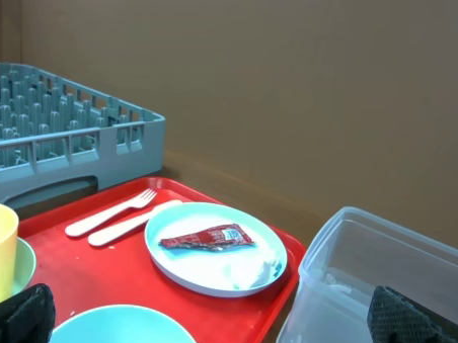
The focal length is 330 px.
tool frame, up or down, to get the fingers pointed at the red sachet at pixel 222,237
Go down.

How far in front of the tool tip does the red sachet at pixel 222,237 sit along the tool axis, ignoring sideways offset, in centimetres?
29.8 centimetres or so.

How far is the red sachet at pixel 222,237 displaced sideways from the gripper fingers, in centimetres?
Approximately 1.2 centimetres to the right.

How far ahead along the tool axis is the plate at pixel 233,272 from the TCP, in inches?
9.5 inches or so.

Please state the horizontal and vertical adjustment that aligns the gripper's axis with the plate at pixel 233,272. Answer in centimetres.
Move the gripper 2.4 centimetres to the right and 19.2 centimetres down.

